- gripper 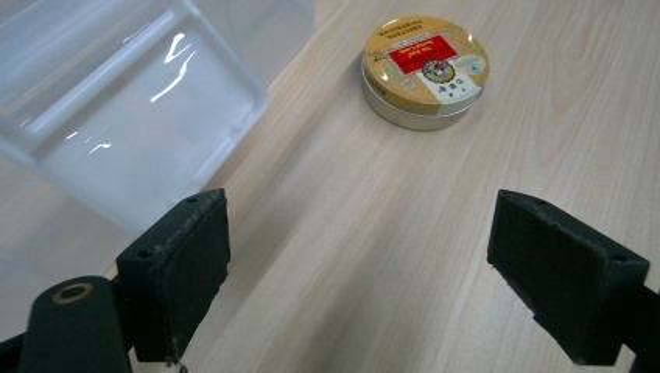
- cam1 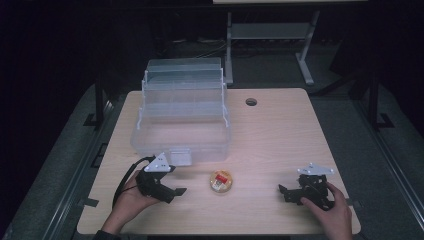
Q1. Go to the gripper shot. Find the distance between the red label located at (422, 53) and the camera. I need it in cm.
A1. 19.0

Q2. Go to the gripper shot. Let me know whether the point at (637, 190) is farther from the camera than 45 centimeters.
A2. No.

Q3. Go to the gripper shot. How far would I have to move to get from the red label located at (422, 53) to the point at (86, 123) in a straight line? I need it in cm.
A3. 16.4

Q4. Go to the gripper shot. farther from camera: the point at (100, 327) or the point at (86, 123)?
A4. point at (86, 123)

